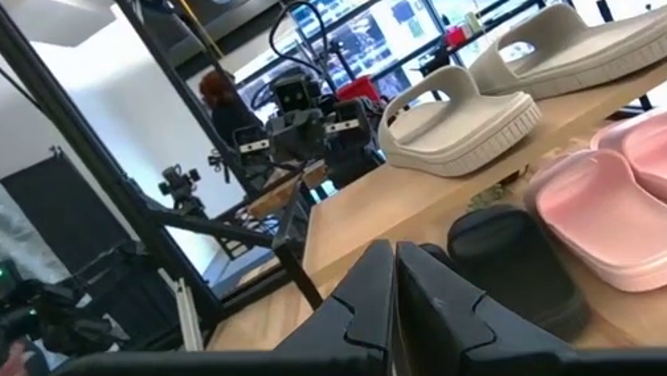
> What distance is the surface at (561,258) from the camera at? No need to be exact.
I'd say 0.4m.
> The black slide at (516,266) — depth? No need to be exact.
About 0.4m from the camera.
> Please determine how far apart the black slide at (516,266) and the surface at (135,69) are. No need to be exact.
Around 3.8m.
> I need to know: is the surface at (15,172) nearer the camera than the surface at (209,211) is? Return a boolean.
False
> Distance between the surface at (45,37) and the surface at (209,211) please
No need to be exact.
Around 2.3m.
